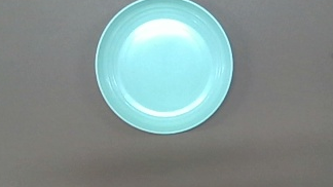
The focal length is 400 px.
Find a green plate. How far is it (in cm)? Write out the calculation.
Position in the image: (163, 64)
Endpoints: (94, 65), (233, 65)
Apparent size = 233 - 94 = 139 px
True size ≈ 19.9 cm
Depth = focal length · true size / apparent size = 400 · 19.9 / 139 = 57.3 cm
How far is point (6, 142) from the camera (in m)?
0.619
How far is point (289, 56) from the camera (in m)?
0.593
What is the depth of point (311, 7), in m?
0.580
